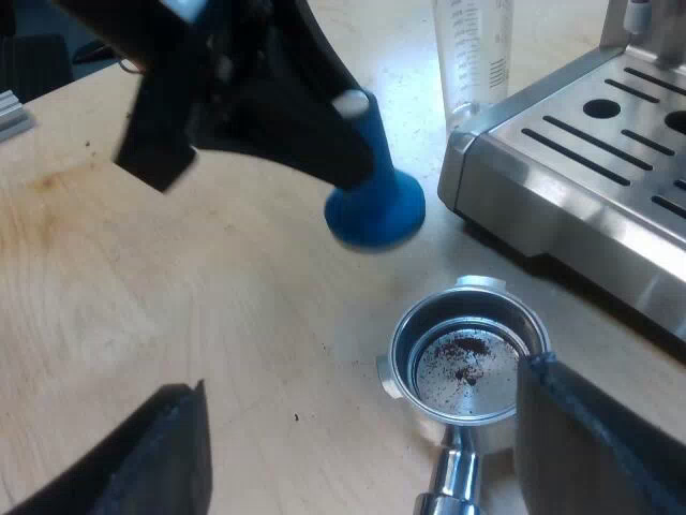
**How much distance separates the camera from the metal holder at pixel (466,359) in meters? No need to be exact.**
0.26 meters.

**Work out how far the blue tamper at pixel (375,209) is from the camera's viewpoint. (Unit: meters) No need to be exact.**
0.31 meters.

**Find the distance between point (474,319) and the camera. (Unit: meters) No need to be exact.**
0.27 meters.

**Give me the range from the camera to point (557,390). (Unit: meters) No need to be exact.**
0.10 meters.

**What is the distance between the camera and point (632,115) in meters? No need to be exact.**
0.34 meters.

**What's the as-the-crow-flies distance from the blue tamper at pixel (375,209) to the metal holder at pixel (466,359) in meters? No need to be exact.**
0.09 meters.

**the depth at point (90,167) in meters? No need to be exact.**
0.49 meters.

